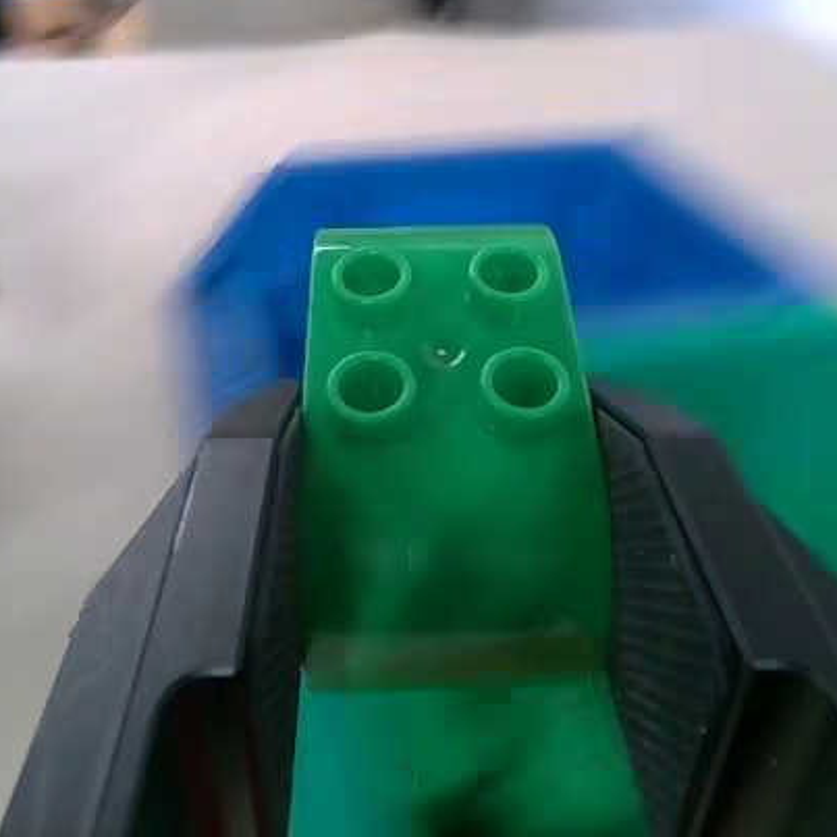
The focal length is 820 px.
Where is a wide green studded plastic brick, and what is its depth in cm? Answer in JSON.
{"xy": [455, 516], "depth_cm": 8.1}
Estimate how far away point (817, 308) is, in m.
0.22
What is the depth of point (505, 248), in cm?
9.9
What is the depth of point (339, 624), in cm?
7.8
